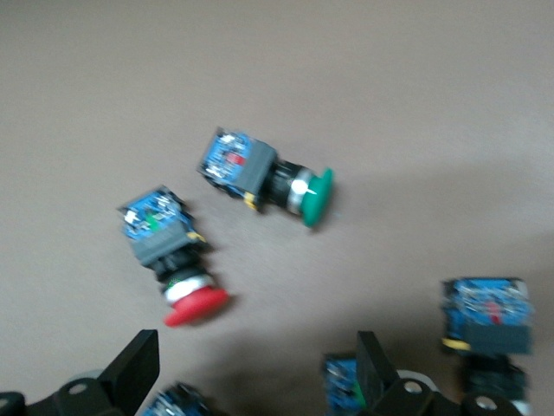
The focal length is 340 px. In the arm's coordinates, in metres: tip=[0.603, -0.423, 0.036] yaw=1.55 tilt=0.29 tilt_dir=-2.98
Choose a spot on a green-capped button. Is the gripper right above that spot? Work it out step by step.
Green-capped button: at (267, 178)
Spot straight below the gripper: (267, 325)
Gap right in the image ≈ 0.003 m
Gap up in the image ≈ 0.088 m
Image right, in the arm's axes = (cos(yaw), sin(yaw)) = (cos(1.55), sin(1.55)) = (0.021, 1.000)
Image up, in the arm's axes = (-sin(yaw), cos(yaw)) = (-1.000, 0.021)
Move = gap right × image right + gap up × image up = 0.003 × (0.021, 1.000) + 0.088 × (-1.000, 0.021) = (-0.088, 0.005) m
Target = tip + move = (0.603, -0.423) + (-0.088, 0.005) = (0.515, -0.418) m
Distance to move = √((-0.088)² + 0.005²) = 0.088 m
Lined up (within 0.02 m)? 0.088 ≥ 0.02, so no
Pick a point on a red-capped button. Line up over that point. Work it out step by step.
Red-capped button: at (173, 250)
Spot straight below the gripper: (267, 325)
Gap right in the image ≈ -0.051 m
Gap up in the image ≈ 0.045 m
Image right, in the arm's axes = (cos(yaw), sin(yaw)) = (cos(1.55), sin(1.55)) = (0.021, 1.000)
Image up, in the arm's axes = (-sin(yaw), cos(yaw)) = (-1.000, 0.021)
Move = gap right × image right + gap up × image up = -0.051 × (0.021, 1.000) + 0.045 × (-1.000, 0.021) = (-0.046, -0.050) m
Target = tip + move = (0.603, -0.423) + (-0.046, -0.050) = (0.557, -0.473) m
Distance to move = √((-0.046)² + (-0.050)²) = 0.068 m
Already lined up (within 0.02 m)? 0.068 ≥ 0.02, so no
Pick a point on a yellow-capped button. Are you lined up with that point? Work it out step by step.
Yellow-capped button: at (485, 321)
Spot straight below the gripper: (267, 325)
Gap right in the image ≈ 0.118 m
Gap up in the image ≈ 0.004 m
Image right, in the arm's axes = (cos(yaw), sin(yaw)) = (cos(1.55), sin(1.55)) = (0.021, 1.000)
Image up, in the arm's axes = (-sin(yaw), cos(yaw)) = (-1.000, 0.021)
Move = gap right × image right + gap up × image up = 0.118 × (0.021, 1.000) + 0.004 × (-1.000, 0.021) = (-0.002, 0.118) m
Target = tip + move = (0.603, -0.423) + (-0.002, 0.118) = (0.601, -0.305) m
Distance to move = √((-0.002)² + 0.118²) = 0.118 m
Lined up (within 0.02 m)? 0.118 ≥ 0.02, so no
